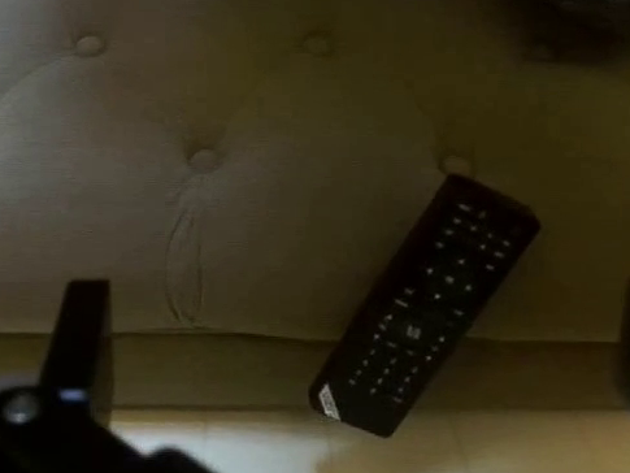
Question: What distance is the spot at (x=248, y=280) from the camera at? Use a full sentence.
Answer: From the viewpoint of this photo, the spot at (x=248, y=280) is 21.8 in away.

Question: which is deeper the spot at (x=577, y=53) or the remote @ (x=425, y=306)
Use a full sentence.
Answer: Checking the spot at (x=577, y=53) against the remote @ (x=425, y=306), the farther from the camera turns out to be the spot at (x=577, y=53).

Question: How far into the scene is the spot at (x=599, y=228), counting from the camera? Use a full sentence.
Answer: Looking through the camera, the spot at (x=599, y=228) is about 23.3 in away.

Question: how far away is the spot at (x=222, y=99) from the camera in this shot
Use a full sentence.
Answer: The distance between the lens and the spot at (x=222, y=99) is 24.5 in.

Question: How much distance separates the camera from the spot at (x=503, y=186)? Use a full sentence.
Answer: In camera coordinates, the spot at (x=503, y=186) has a depth of 24.0 in.

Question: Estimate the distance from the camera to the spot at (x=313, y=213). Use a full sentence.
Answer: The spot at (x=313, y=213) is at a depth of 22.3 in.

